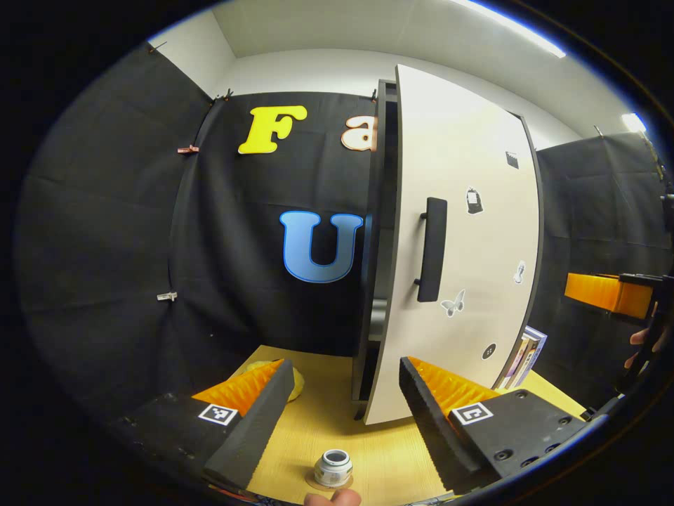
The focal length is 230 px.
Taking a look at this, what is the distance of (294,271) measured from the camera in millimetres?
848

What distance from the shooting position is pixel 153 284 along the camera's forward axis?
0.658m

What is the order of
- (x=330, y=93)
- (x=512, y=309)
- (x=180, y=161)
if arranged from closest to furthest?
(x=512, y=309) → (x=180, y=161) → (x=330, y=93)

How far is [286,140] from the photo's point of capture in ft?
2.718

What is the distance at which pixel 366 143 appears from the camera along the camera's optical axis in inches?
33.59

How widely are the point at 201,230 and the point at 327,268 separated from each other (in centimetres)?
57.0

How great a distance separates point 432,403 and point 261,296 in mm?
860

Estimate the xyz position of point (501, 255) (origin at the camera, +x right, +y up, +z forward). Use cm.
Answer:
(28.2, -0.4, 31.0)

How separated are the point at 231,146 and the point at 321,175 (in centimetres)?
45.2

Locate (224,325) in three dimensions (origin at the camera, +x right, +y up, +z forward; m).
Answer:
(-0.498, -0.357, 0.853)

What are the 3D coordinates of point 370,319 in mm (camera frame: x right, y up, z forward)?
(59, -135, 383)

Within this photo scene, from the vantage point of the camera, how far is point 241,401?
83 mm

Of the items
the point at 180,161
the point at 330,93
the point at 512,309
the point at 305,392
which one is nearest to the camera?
the point at 512,309

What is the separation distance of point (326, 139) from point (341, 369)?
1.039 meters

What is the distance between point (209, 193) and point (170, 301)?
55.2 cm

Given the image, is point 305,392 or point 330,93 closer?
point 305,392

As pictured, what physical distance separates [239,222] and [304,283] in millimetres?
381

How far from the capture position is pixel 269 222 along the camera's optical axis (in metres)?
0.839

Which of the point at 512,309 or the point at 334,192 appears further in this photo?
the point at 334,192

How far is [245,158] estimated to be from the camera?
0.824 m

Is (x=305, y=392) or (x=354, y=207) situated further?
(x=354, y=207)

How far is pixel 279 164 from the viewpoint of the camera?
0.831 metres

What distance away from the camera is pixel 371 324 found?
39.0cm
